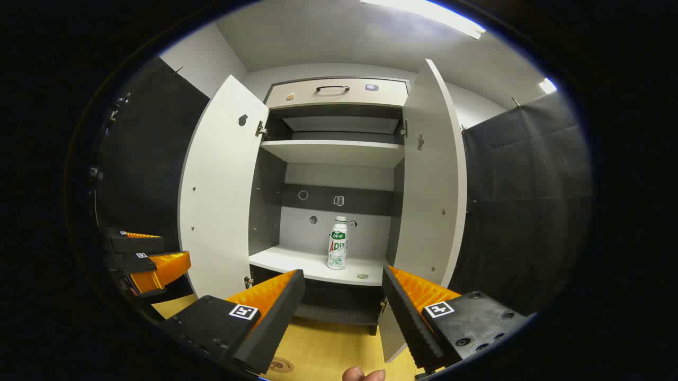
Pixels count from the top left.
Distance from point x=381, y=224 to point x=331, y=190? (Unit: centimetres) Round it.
Estimated: 28 cm.
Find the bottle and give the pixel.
x=337, y=243
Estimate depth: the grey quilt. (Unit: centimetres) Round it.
This image doesn't seem to have a grey quilt in it.
